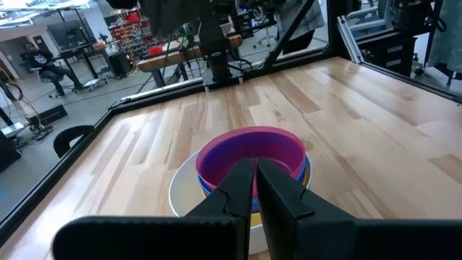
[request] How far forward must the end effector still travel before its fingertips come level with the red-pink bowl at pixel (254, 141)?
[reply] 183mm
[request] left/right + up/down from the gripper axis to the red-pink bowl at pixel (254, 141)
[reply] right 17mm, down 59mm
